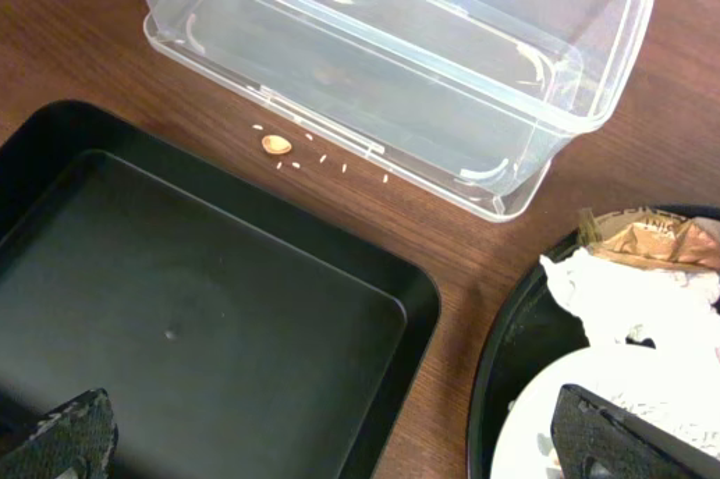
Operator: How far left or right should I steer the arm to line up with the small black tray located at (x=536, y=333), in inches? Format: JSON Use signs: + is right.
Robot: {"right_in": 5.0}
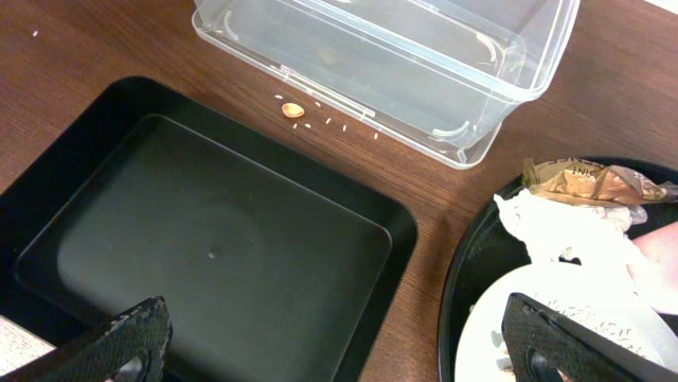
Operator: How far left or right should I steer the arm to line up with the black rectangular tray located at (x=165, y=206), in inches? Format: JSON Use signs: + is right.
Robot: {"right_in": -5.6}
